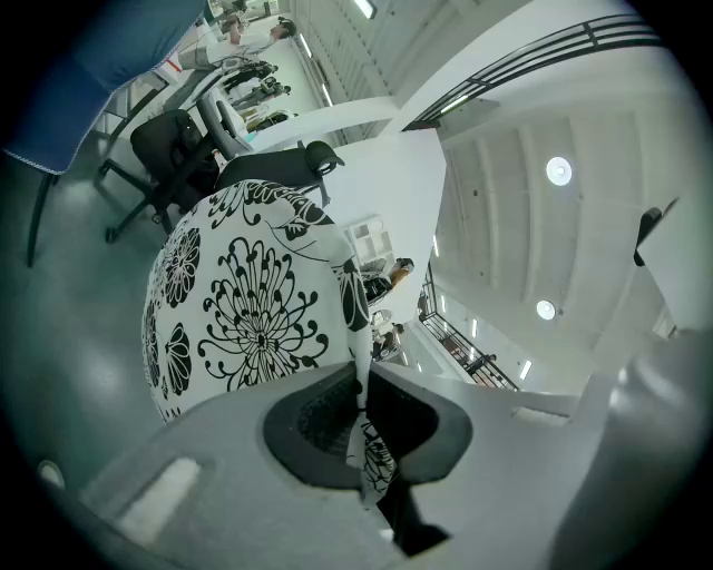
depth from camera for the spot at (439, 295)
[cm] about 780.9 cm
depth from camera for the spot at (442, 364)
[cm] about 432.8 cm
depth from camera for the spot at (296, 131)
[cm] about 139.0 cm
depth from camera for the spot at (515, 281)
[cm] about 414.0 cm
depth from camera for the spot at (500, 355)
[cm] about 483.0 cm
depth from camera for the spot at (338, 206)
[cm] about 258.6 cm
